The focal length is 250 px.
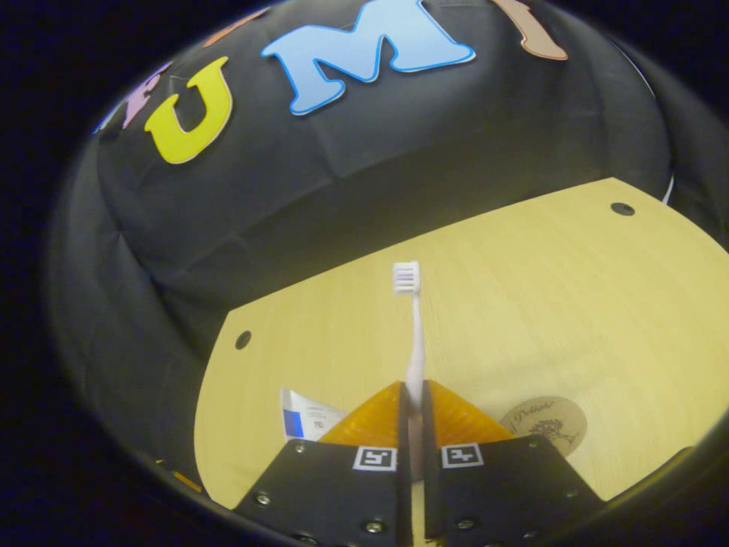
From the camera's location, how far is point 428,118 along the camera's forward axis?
1.099 feet

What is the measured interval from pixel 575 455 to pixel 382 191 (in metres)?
0.489

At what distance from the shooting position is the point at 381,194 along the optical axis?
42.8 centimetres

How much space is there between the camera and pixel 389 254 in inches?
18.01

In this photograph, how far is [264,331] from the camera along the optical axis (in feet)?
1.409

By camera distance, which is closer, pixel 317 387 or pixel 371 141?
pixel 317 387

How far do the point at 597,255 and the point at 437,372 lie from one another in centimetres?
28.9

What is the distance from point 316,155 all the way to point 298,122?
0.276 ft

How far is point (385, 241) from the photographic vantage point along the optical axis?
0.489m

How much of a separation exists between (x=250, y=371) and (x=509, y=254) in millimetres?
463

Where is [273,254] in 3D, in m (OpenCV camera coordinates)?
(-0.201, -0.052, 0.527)

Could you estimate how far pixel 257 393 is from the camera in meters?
0.311

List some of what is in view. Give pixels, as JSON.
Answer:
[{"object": "coaster", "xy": [544, 425]}, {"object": "toothbrush", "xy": [414, 342]}]

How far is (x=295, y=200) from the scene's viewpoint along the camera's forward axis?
448mm

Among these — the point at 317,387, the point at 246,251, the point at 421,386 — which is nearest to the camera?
the point at 421,386

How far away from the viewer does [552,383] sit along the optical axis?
160mm

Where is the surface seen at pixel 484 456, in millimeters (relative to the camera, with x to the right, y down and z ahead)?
(35, 65, 51)

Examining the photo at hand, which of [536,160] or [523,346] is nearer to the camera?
[523,346]
